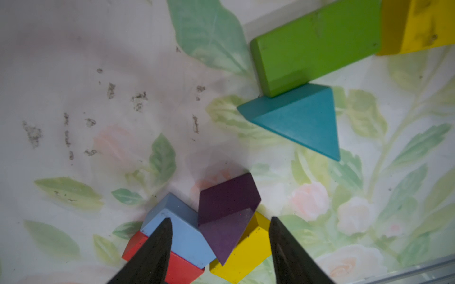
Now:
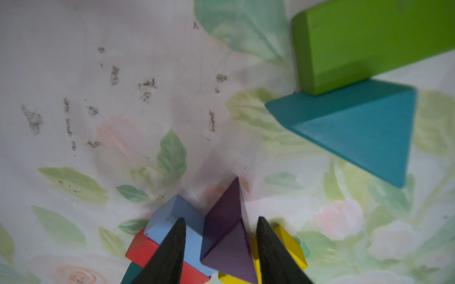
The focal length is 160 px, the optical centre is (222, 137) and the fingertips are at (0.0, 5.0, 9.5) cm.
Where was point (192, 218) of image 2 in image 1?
[184, 213]
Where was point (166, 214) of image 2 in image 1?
[160, 210]
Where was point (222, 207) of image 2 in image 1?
[210, 198]
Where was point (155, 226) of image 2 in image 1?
[149, 225]
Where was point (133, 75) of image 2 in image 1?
[127, 90]
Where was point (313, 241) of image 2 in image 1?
[291, 224]
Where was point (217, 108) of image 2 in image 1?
[199, 113]
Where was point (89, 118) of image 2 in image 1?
[87, 129]
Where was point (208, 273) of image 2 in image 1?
[201, 265]
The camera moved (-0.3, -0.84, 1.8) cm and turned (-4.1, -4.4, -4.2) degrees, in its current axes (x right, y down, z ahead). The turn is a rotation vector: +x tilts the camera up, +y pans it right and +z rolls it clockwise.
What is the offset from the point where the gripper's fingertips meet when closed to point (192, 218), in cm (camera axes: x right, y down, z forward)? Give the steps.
In image 1: (184, 213)
Lens distortion: small
With the camera's turn undone = (184, 213) rotated by (4.1, 4.4, 4.2) degrees = (193, 196)
Parallax in y = 196 − 218 = -22 px
Pixels from centre = 196 − 137 = 59 px
Depth = (focal length × move down − pixels from centre × move ahead) / parallax = (160 × (-0.84) − 59 × 1.8) / (-22) = (-134.4 − 106.2) / (-22) = -240.6 / (-22) = 10.9 cm
Right of the camera ≈ -2.0 cm
Down from the camera ≈ 5.2 cm
From the fingertips = (right, down, depth) − fingertips = (-2.0, 5.2, 10.9) − (0.0, 5.0, 9.5) = (-2.0, 0.2, 1.4) cm
Between the fingers? maybe
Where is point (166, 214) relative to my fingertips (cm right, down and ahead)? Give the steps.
In image 1: (160, 210)
Lens distortion: small
With the camera's turn undone = (160, 210) rotated by (4.1, 4.4, 4.2) degrees = (171, 191)
Parallax in y = 191 − 214 = -23 px
Pixels from centre = 191 − 137 = 54 px
Depth = (focal length × move down − pixels from centre × move ahead) / parallax = (160 × (-0.84) − 54 × 1.8) / (-23) = (-134.4 − 97.2) / (-23) = -231.6 / (-23) = 10.1 cm
Right of the camera ≈ -3.5 cm
Down from the camera ≈ 4.5 cm
From the fingertips = (right, down, depth) − fingertips = (-3.5, 4.5, 10.1) − (0.0, 5.0, 9.5) = (-3.5, -0.5, 0.6) cm
Between the fingers? maybe
